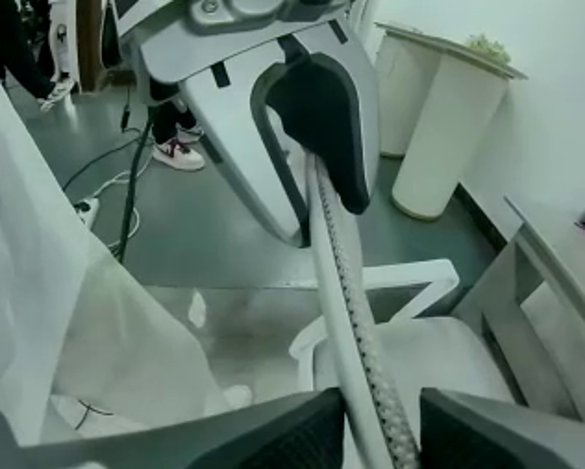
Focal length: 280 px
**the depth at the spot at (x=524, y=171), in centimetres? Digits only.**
94.1

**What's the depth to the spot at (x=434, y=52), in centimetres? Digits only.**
128.6

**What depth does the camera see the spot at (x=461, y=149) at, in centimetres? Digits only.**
100.4

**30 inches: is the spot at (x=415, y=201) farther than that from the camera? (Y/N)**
Y

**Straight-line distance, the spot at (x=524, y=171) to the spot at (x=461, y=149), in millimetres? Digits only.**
323

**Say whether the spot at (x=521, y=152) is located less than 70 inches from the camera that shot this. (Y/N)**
Y

